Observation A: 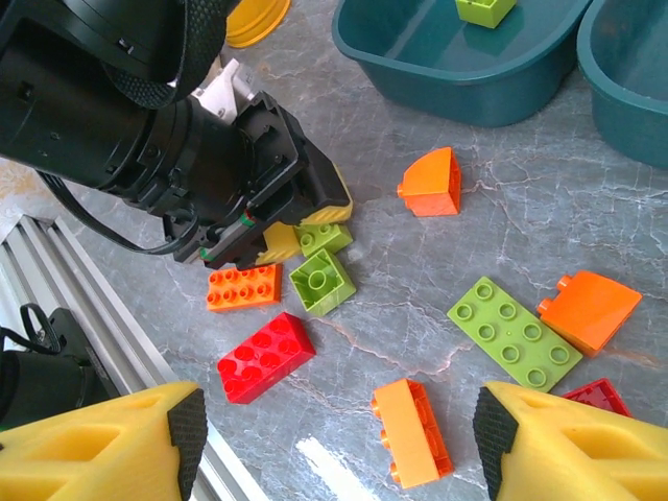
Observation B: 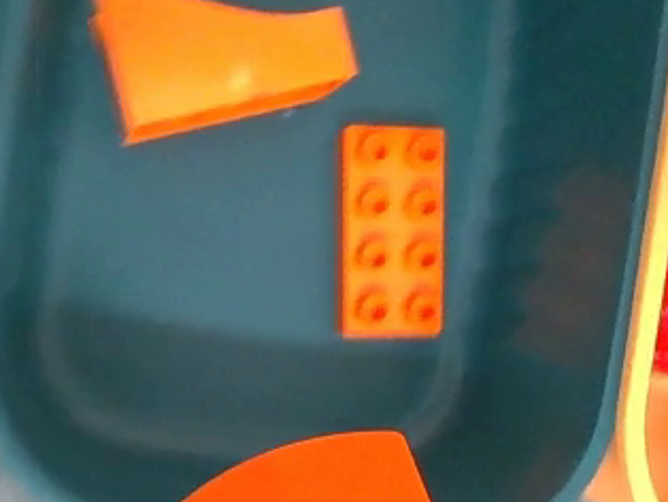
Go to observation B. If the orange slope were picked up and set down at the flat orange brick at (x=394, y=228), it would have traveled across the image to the right.
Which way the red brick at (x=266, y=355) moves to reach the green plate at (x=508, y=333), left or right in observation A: right.
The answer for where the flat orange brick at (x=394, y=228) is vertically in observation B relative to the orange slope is down.
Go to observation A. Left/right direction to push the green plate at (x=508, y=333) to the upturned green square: left.
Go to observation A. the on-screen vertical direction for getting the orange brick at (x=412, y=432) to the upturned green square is up
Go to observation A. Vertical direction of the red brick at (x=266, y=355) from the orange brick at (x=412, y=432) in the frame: up
